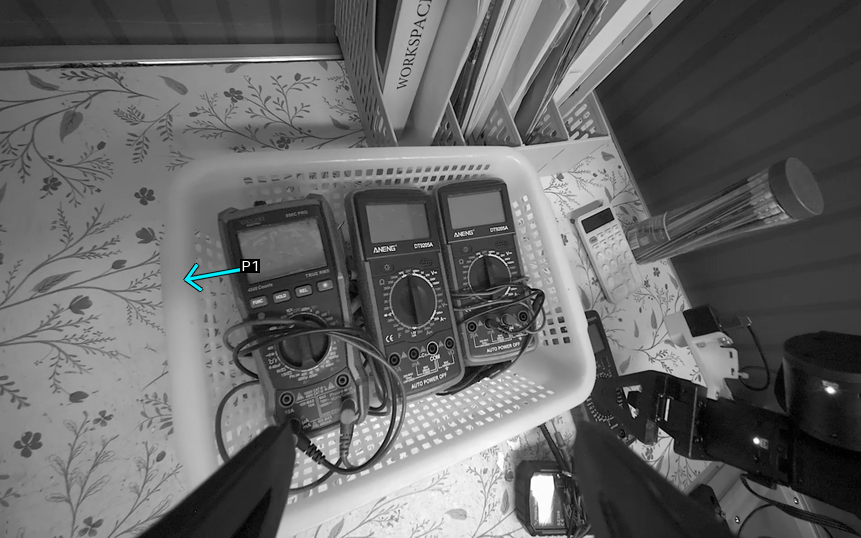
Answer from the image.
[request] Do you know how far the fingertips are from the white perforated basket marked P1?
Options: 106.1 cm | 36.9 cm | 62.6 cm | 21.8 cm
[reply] 21.8 cm
